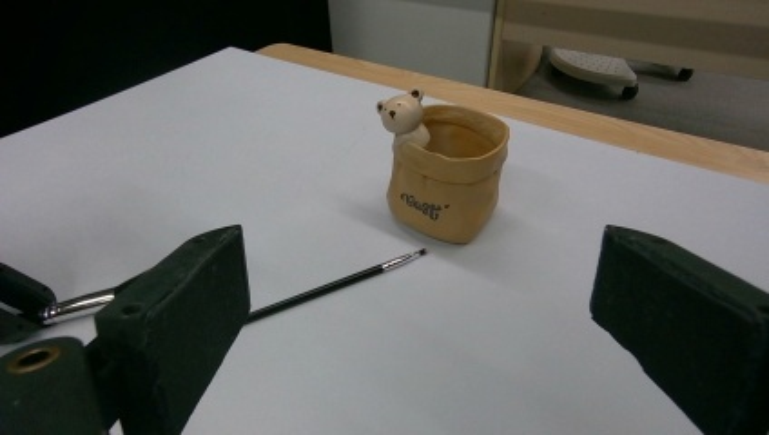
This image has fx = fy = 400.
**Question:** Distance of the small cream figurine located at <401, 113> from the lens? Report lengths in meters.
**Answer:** Approximately 0.25 meters.

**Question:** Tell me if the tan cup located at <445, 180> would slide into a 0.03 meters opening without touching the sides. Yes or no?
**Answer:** No.

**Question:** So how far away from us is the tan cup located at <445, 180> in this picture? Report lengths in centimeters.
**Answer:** Approximately 25 centimeters.

